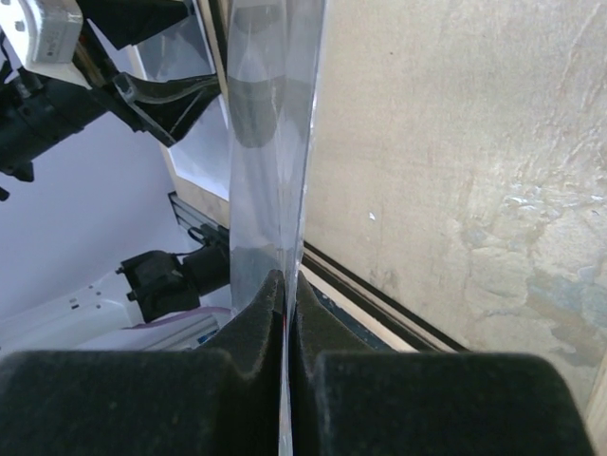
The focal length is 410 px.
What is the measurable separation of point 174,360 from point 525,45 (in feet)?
0.577

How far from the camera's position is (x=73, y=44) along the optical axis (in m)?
0.266

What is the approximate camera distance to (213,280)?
0.571m

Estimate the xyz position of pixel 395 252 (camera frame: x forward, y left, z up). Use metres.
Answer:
(0.279, -0.061, -0.016)

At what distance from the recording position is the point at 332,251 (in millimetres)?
352

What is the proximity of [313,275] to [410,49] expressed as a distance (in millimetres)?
208

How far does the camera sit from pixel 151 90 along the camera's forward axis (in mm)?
317

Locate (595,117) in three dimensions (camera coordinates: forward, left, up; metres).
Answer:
(0.149, -0.103, 0.039)

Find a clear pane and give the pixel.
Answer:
[269,142]

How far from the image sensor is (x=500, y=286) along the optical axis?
0.215 m

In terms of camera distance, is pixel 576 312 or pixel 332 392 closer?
pixel 332 392

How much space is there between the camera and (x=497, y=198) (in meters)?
0.196

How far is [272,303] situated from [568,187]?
133 mm

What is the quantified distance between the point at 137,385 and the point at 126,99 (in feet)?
0.990

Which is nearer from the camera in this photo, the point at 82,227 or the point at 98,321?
the point at 98,321

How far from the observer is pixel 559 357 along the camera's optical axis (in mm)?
201

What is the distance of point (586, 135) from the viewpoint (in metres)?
0.153

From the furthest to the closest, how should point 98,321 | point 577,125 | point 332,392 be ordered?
point 98,321 → point 577,125 → point 332,392
